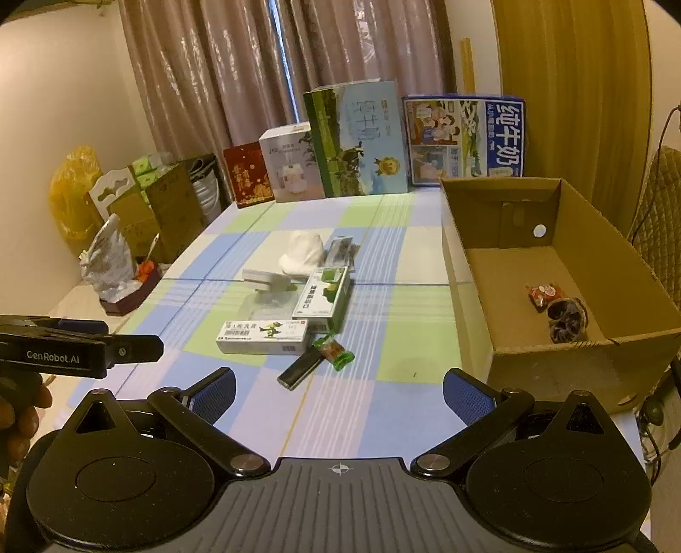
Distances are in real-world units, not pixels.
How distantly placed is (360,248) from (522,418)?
1.662 feet

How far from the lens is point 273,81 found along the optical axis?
1.355 m

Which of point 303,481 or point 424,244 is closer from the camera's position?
point 303,481

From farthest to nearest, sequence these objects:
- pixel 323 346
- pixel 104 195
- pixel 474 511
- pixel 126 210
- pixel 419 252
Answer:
1. pixel 104 195
2. pixel 126 210
3. pixel 419 252
4. pixel 323 346
5. pixel 474 511

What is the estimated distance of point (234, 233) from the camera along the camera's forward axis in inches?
27.81

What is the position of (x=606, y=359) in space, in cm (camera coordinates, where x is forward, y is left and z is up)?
(18.1, -20.9, -5.1)

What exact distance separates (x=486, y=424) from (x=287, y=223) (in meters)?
0.673

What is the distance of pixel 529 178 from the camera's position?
0.403m

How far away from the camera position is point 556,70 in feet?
1.623

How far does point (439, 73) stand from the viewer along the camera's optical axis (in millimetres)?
1180

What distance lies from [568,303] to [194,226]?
1.579 m

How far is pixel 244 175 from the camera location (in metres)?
0.757

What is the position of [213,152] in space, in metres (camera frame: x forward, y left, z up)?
(1.639, 0.734, 0.827)

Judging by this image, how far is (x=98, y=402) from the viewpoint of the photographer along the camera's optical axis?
0.066 meters

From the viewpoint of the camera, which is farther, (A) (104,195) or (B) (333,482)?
(A) (104,195)

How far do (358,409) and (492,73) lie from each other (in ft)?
2.794

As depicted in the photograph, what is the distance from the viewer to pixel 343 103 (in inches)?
23.33

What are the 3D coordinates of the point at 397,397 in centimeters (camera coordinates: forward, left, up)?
(32.7, -6.3, -11.0)

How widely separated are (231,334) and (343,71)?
1.452m

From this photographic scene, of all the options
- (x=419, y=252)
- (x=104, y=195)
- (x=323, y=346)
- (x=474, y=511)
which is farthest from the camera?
(x=104, y=195)

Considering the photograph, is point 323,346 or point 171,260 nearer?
point 323,346

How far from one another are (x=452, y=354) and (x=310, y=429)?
184 millimetres

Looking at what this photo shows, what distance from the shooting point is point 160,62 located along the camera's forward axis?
133.1 centimetres
